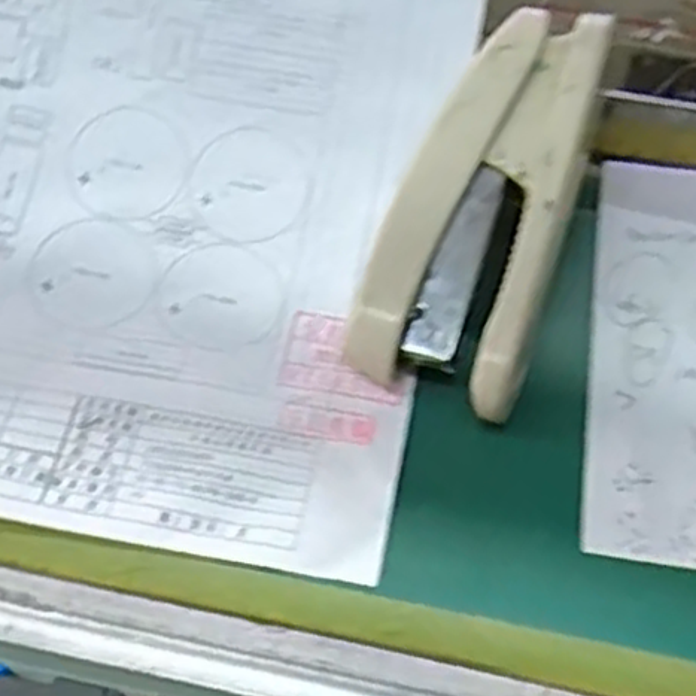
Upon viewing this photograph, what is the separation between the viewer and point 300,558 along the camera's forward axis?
0.273 meters

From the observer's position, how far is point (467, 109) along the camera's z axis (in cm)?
29.8

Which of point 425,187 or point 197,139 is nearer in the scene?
point 425,187

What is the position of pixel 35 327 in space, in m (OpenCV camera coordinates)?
(-0.096, -0.006, 0.314)

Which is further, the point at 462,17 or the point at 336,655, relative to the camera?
the point at 462,17

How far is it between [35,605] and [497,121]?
187 mm

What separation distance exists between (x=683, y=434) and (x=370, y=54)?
0.154 metres

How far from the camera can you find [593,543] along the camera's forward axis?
279mm

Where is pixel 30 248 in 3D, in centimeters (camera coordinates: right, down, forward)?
(-10.1, -3.2, 32.6)

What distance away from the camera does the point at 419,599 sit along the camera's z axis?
0.271 metres

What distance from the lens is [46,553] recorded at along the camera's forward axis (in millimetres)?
274

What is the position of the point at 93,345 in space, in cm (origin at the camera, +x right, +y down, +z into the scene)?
(-7.7, -0.1, 31.0)

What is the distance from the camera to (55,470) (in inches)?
11.25

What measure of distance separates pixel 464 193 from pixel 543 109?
0.033 m

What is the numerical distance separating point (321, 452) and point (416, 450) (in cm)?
2.7

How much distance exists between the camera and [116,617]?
27.1cm

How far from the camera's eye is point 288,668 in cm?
26.7

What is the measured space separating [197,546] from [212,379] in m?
0.053

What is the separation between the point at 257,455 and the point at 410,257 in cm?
7.2

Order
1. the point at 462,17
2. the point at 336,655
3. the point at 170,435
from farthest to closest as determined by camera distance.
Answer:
the point at 462,17, the point at 170,435, the point at 336,655

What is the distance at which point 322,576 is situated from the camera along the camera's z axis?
0.888ft

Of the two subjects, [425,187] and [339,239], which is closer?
[425,187]

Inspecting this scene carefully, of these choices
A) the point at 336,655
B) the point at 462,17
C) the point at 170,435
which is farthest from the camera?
the point at 462,17
